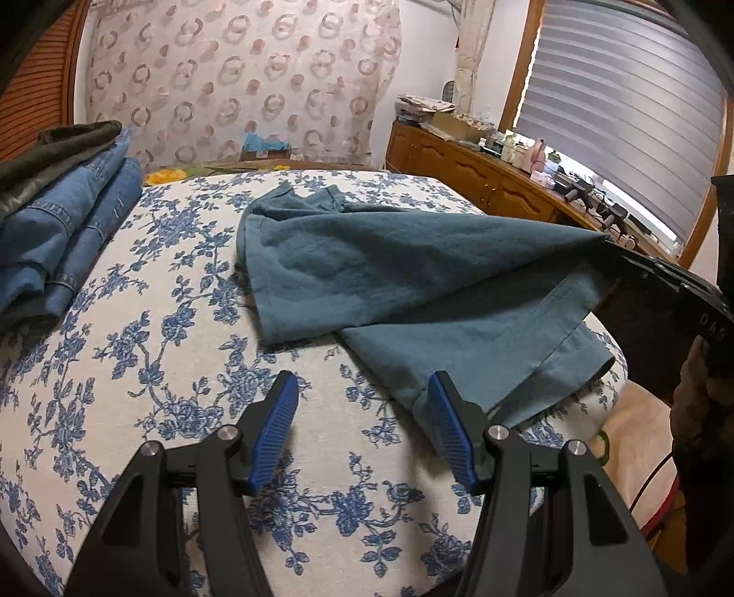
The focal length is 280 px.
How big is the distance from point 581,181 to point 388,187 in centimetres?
132.3

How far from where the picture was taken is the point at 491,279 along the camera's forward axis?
0.170m

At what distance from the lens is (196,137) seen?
142.0 centimetres

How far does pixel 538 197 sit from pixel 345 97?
4.883 feet

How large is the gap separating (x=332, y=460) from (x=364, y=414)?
0.105 feet

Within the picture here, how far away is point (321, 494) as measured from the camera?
10.8 centimetres

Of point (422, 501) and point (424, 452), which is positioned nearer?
point (422, 501)

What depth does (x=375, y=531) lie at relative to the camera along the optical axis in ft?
0.326

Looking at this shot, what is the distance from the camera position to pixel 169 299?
0.169 meters

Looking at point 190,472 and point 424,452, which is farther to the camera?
point 424,452

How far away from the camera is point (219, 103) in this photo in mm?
1333

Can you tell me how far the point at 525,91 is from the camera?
128.1 centimetres

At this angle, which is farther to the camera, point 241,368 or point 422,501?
point 241,368

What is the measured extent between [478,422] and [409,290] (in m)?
0.106

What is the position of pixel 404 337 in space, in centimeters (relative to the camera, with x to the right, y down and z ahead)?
(2.3, 1.9, 16.5)

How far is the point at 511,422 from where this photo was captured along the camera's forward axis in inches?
5.74

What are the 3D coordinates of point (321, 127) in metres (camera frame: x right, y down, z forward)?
(-0.316, -1.300, 1.750)

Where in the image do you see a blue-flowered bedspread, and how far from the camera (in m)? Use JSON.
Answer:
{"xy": [137, 368], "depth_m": 0.126}
